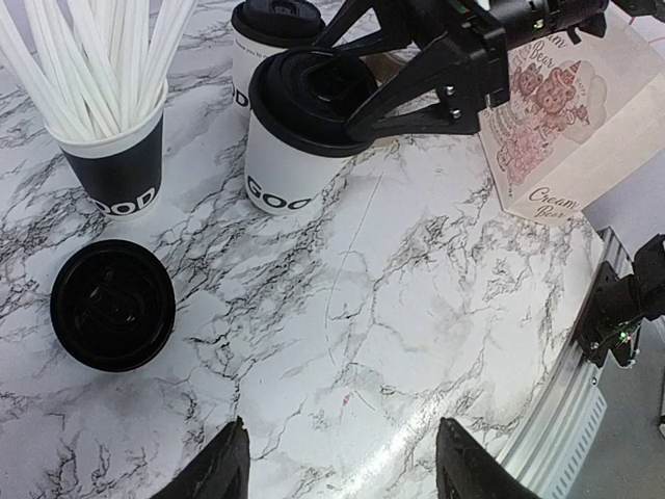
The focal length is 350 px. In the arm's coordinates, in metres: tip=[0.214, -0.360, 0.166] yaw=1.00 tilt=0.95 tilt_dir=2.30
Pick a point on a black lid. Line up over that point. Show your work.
Black lid: pixel (111, 295)
Going straight down, the gripper lands at: (266, 428)
Error right in the picture ≈ -0.120 m
Error up in the picture ≈ 0.078 m
Picture right, in the arm's axes = (cos(yaw), sin(yaw)) = (cos(1.00), sin(1.00)) = (0.540, 0.841)
Picture up, in the arm's axes = (-sin(yaw), cos(yaw)) = (-0.841, 0.540)
Move = error right × picture right + error up × picture up = -0.120 × (0.540, 0.841) + 0.078 × (-0.841, 0.540) = (-0.130, -0.059) m
New position = tip + move = (0.214, -0.360) + (-0.130, -0.059) = (0.084, -0.419) m
Length of the move = √((-0.130)² + (-0.059)²) = 0.143 m
Lined up to begin with (within 0.02 m)? 0.143 ≥ 0.02, so no
